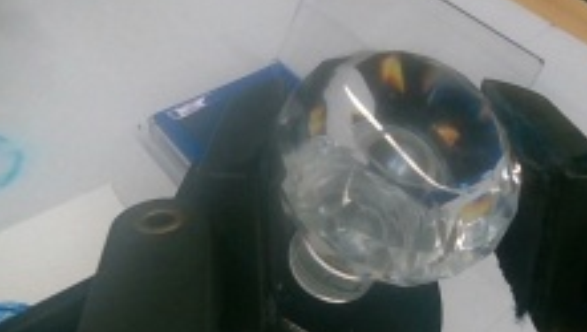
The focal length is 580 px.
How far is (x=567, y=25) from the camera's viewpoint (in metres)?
0.463

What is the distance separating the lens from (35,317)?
0.067m

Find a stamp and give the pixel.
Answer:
(391,158)

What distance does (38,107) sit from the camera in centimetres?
32.6

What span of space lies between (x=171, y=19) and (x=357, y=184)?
0.343 meters

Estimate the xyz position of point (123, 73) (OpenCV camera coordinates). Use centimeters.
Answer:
(-10.1, -5.6, 35.0)

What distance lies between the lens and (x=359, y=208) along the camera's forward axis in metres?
0.077

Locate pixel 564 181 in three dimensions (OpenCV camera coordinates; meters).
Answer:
(0.034, 0.002, 0.071)

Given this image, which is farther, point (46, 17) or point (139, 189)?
point (46, 17)

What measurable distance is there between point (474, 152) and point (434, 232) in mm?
13

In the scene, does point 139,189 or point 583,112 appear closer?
point 139,189

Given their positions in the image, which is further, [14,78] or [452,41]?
[14,78]

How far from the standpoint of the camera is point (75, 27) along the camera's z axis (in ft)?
1.237

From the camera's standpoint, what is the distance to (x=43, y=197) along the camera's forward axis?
0.937 ft

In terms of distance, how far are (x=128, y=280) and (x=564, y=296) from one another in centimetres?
5.6

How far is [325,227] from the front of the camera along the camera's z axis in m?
0.079

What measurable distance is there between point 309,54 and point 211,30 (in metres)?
0.092

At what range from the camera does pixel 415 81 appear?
84 millimetres
